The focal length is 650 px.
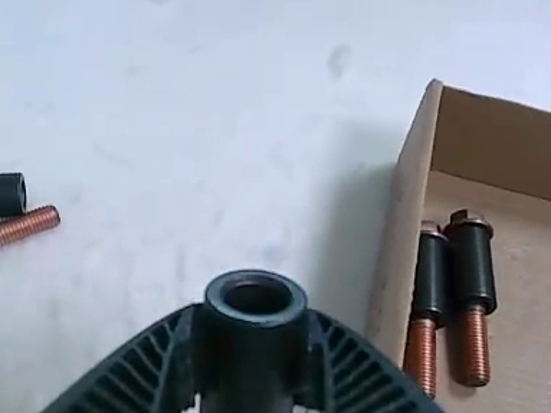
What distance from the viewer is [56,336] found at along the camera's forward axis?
0.24 metres

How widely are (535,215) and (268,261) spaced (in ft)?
0.42

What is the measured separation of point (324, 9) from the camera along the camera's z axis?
38.7cm

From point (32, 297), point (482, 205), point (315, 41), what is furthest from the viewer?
point (315, 41)

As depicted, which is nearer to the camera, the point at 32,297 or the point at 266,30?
the point at 32,297

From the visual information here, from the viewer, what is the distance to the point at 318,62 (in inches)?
14.05

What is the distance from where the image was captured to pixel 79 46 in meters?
0.34

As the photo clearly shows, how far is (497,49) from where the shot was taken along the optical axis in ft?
1.25

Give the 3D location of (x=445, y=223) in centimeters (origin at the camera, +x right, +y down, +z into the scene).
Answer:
(7.7, 0.8, 29.2)

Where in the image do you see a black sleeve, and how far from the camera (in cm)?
(253, 366), 12.2 cm

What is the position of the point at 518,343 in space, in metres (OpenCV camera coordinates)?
(0.098, 0.055, 0.259)

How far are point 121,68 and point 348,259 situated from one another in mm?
157

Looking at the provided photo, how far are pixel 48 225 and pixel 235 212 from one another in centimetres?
7.8

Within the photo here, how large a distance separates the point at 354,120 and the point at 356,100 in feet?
0.05

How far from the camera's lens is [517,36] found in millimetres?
390

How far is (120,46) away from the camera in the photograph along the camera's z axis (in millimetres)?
348

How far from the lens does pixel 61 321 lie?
247mm

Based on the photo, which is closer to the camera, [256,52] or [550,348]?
[550,348]
